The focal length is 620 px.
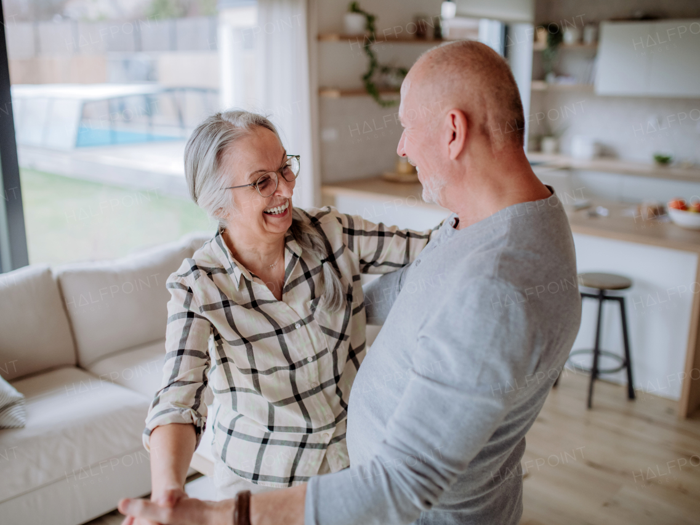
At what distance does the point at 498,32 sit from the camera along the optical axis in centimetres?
620

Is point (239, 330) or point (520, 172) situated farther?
point (239, 330)

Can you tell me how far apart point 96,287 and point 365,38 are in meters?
2.68

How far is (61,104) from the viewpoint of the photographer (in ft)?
12.2

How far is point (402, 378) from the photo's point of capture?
0.98 metres

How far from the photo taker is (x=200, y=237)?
3339mm

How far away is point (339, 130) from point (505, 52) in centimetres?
263

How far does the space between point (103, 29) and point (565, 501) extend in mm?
3617

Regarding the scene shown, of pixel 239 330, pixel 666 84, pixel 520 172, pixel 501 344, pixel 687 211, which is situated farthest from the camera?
pixel 666 84

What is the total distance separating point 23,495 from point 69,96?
248cm

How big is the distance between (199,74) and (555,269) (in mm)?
4054

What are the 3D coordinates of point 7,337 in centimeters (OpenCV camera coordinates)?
(-144, 32, 258)

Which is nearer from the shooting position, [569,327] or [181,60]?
[569,327]

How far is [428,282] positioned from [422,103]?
0.92 ft

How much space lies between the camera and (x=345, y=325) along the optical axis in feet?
4.49

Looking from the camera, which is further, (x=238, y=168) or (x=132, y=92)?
(x=132, y=92)

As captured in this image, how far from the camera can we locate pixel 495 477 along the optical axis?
106 cm

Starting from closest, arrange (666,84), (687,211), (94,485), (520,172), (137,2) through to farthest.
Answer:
(520,172), (94,485), (687,211), (137,2), (666,84)

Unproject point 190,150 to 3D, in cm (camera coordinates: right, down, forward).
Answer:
(-35, -24, 134)

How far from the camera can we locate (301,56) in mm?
4079

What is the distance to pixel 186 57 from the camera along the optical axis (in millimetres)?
4338

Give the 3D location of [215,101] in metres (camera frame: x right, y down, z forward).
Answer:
(-0.99, -1.18, 4.52)

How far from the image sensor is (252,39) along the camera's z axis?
421cm
